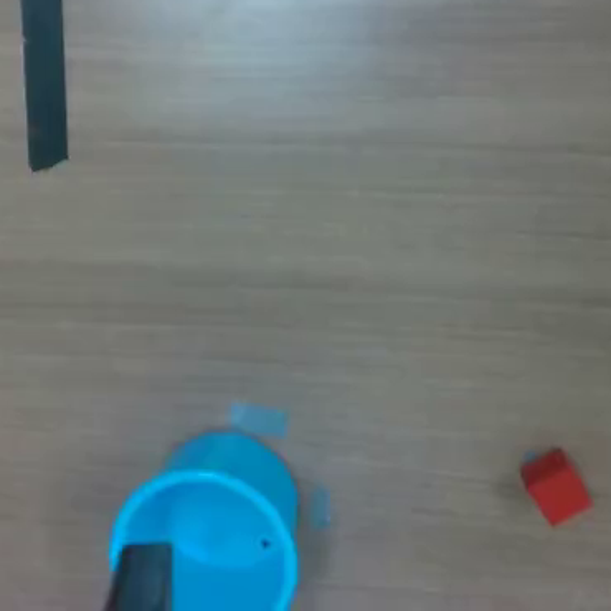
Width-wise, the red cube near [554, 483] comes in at 27 mm.
